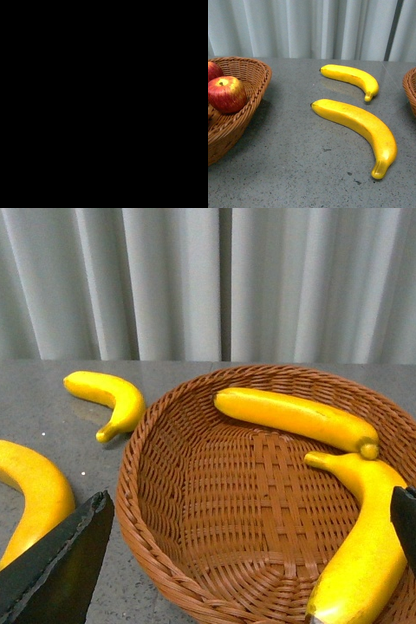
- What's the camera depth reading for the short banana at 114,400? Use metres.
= 0.453
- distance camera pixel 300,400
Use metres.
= 0.385
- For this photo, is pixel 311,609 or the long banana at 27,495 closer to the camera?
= pixel 311,609
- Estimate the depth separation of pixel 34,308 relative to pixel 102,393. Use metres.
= 0.150
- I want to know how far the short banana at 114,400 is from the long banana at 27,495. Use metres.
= 0.187
